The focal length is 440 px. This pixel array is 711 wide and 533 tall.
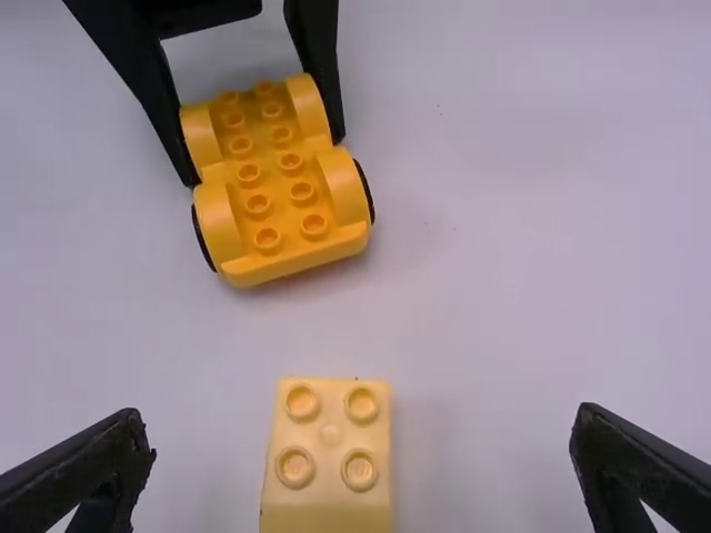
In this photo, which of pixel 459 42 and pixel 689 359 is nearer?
pixel 689 359

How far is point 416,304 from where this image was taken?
0.517 ft

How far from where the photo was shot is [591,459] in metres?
0.09

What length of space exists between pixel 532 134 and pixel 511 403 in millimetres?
132

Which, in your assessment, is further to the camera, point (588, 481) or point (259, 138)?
point (259, 138)

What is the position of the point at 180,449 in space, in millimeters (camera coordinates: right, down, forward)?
(-54, 54, 132)

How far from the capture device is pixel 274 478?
10.7 centimetres

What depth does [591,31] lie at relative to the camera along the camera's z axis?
257mm

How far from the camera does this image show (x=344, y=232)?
0.493 feet

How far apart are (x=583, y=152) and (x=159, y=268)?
192 millimetres

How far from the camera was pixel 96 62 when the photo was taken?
0.814ft

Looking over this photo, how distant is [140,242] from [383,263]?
0.324 ft

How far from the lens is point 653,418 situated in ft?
0.44

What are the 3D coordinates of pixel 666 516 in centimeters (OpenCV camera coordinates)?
(4.8, 3.8, 6.7)

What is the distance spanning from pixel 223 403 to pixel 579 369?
117 millimetres

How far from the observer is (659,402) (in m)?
0.14

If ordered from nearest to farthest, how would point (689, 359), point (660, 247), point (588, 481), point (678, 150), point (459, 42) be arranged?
point (588, 481)
point (689, 359)
point (660, 247)
point (678, 150)
point (459, 42)

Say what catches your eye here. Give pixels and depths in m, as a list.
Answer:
- pale yellow block (329, 465): 0.108 m
- table (499, 268): 0.166 m
